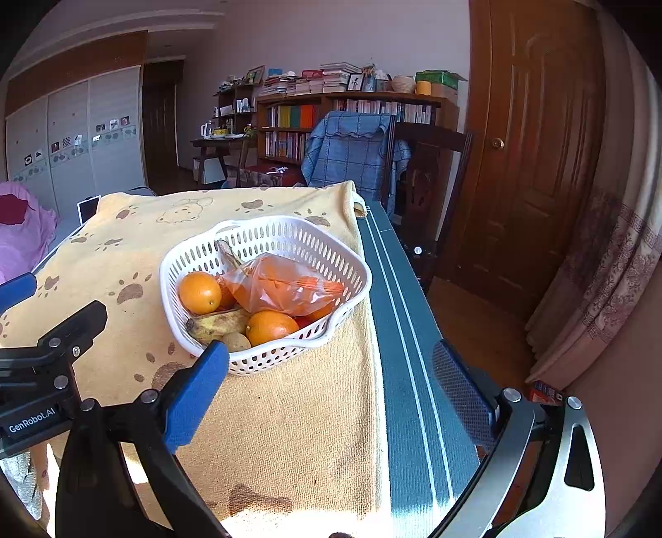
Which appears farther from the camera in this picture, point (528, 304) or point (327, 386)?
point (528, 304)

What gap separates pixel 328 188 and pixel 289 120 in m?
1.681

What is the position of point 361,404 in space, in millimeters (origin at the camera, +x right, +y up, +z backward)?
(27, -107, -186)

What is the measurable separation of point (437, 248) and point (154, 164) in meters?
5.212

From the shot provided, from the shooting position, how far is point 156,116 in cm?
364.4

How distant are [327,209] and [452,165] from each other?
1.173 meters

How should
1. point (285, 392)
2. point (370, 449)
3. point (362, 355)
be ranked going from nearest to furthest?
point (370, 449) → point (285, 392) → point (362, 355)

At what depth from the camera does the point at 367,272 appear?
20.9 centimetres

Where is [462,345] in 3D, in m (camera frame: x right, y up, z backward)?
(0.670, -0.370, -1.114)

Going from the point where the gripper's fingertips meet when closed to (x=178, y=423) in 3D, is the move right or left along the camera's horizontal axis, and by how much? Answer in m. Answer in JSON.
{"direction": "left", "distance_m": 0.048}

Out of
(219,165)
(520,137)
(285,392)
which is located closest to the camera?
(285,392)

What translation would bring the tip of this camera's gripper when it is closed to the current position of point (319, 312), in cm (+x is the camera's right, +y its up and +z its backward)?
(-0.8, 0.2, -8.6)

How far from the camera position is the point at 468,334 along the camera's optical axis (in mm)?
1181

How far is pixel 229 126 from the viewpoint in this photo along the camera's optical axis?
7.975 ft

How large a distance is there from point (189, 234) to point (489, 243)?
1.489m

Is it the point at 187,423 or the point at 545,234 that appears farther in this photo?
the point at 545,234

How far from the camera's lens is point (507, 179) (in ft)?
3.495

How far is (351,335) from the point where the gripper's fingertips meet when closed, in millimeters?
125

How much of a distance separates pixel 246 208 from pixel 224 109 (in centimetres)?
289.1

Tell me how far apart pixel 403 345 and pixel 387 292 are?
0.083 metres

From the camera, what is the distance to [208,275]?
21.6 cm

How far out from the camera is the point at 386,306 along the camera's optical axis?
292 millimetres

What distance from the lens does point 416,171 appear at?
109.2 cm

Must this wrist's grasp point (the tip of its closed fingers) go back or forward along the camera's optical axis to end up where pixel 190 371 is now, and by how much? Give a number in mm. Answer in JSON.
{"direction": "back", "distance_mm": 49}

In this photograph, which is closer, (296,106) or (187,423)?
(187,423)

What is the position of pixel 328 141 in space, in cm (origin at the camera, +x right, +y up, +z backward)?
(0.0, 74.6, -133.2)

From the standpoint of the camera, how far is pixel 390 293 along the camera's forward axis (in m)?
0.313
